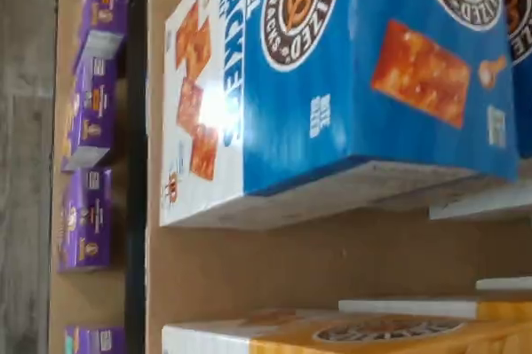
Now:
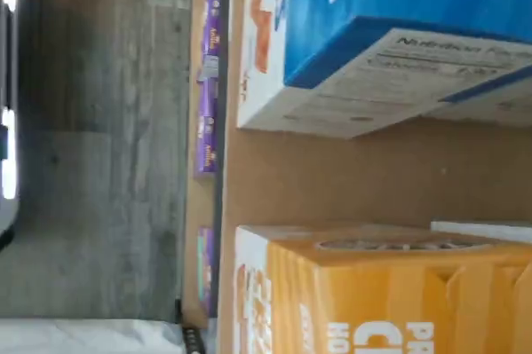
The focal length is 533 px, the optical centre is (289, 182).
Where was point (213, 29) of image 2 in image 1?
[86, 120]
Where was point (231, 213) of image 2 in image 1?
[156, 313]
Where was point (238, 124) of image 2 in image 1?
[160, 223]
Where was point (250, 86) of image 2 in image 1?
[183, 189]
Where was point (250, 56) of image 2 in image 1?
[182, 160]
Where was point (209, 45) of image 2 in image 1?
[81, 136]
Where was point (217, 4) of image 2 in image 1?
[90, 96]
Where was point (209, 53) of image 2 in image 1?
[82, 144]
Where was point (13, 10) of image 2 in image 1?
out of view
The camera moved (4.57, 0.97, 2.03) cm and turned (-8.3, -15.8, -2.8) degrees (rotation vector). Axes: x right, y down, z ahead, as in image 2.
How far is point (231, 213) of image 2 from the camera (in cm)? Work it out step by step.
In image 1: (156, 313)
Lens distortion: small
With the camera's turn undone = (156, 313) rotated by (8.3, 15.8, 2.8) degrees = (303, 228)
Parallax in x = 303 − 231 = 72 px
Pixels from centre = 303 − 289 = 14 px
Depth = (focal length × move right − pixels from centre × move ahead) / parallax = (533 × 4.57 − 14 × 2.03) / 72 = (2435.81 − 28.42) / 72 = 2407.39 / 72 = 33.4 cm
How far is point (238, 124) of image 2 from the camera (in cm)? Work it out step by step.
In image 1: (160, 223)
Lens distortion: small
With the camera's turn undone = (160, 223) rotated by (8.3, 15.8, 2.8) degrees = (310, 143)
Parallax in x = 310 − 238 = 72 px
Pixels from centre = 310 − 289 = 21 px
Depth = (focal length × move right − pixels from centre × move ahead) / parallax = (533 × 4.57 − 21 × 2.03) / 72 = (2435.81 − 42.63) / 72 = 2393.18 / 72 = 33.2 cm
